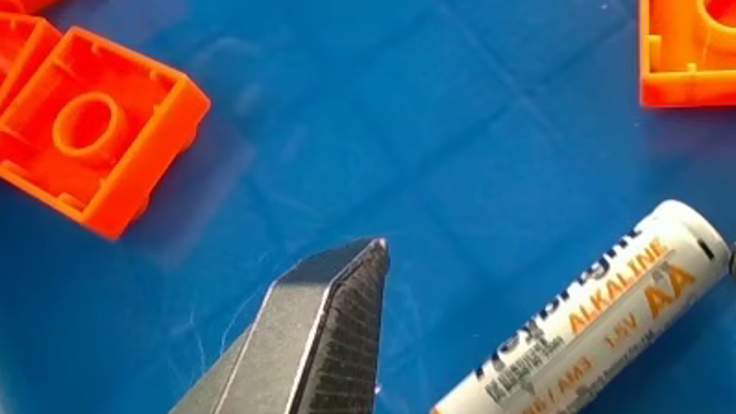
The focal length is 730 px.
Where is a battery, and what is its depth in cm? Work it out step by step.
Position in the image: (503, 413)
Opposite edges: (548, 305), (612, 376)
Span in the image = √((612 − 548)² + (376 − 305)²) = 96 px
True span ≈ 1.4 cm
Depth = focal length × true span / span in the image = 730 × 1.4 / 96 = 10.6 cm
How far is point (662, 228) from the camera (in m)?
0.110
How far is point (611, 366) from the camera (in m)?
0.110
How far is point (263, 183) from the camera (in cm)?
14.4
